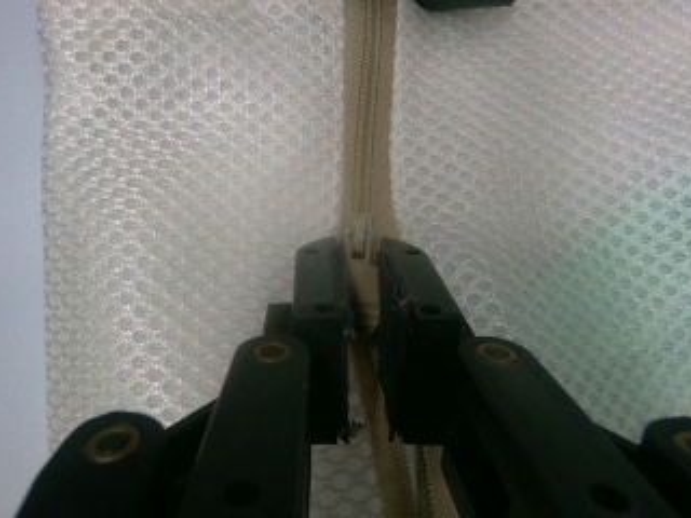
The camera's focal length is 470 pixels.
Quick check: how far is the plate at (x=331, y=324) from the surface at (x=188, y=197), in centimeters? I'd need a view that shows the plate, and this one doesn't.
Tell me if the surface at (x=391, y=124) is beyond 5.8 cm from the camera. yes
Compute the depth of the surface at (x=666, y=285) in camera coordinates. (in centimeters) 12 cm
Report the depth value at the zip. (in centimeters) 10 cm
